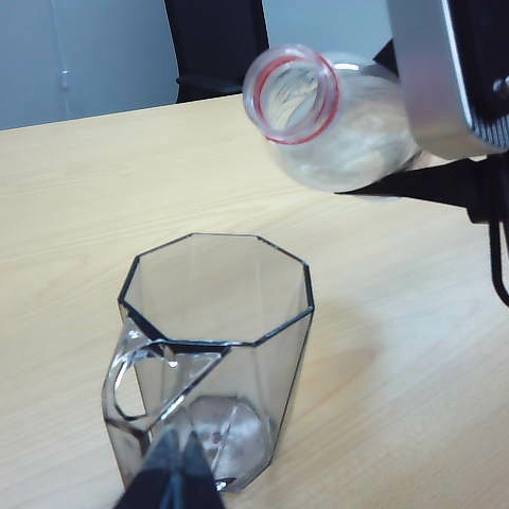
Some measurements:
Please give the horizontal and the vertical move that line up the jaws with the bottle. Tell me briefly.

The gripper is lined up with the bottle once it moves 0.04m right and 0.04m up.

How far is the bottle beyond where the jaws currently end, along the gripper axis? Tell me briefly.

In the gripper's forward direction, the gap from the tips to the bottle measures 0.11m.

